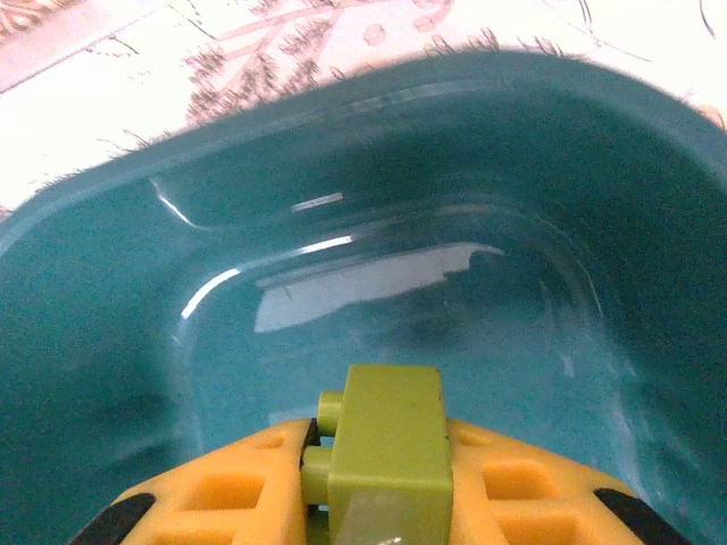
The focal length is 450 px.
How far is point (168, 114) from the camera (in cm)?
16.0
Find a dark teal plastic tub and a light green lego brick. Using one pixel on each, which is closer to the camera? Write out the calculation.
Dark teal plastic tub: at (503, 220), depth ≈ 12.0 cm
Light green lego brick: at (390, 476), depth ≈ 6.6 cm
Compare the depths: 6.6 < 12.0
Closer: light green lego brick
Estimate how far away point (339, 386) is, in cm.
13.7
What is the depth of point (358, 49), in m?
0.142
